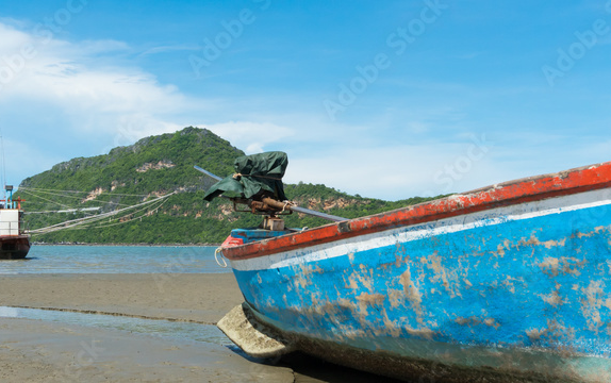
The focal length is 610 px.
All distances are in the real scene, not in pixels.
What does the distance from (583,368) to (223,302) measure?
10.0 m

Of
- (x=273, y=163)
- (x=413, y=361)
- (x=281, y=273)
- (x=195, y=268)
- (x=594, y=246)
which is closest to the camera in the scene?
(x=594, y=246)

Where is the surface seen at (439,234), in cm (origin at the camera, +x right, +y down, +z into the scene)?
(102, 33, 463)

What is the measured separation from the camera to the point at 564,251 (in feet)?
13.3

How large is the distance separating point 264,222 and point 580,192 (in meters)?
4.73

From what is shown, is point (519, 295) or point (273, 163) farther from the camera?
point (273, 163)

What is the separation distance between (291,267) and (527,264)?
247 cm

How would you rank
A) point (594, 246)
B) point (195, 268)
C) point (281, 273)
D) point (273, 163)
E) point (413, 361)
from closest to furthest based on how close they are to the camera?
point (594, 246)
point (413, 361)
point (281, 273)
point (273, 163)
point (195, 268)

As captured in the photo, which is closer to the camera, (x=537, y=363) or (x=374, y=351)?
(x=537, y=363)

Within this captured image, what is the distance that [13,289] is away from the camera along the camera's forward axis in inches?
625

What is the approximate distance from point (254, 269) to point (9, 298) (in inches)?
380

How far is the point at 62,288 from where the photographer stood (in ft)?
53.2

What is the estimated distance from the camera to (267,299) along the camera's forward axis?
21.9ft

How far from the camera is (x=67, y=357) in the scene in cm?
665

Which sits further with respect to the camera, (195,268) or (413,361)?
(195,268)

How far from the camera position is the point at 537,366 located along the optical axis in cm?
440

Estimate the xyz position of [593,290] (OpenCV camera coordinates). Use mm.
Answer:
(1924, 668, 4018)

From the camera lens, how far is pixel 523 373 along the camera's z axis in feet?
14.8

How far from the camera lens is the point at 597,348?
4.09 metres

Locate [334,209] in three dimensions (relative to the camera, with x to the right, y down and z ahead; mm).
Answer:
(2773, 1705, 57105)

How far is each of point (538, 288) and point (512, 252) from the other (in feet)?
0.98

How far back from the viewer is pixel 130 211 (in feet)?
260

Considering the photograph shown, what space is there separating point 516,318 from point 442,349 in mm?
771
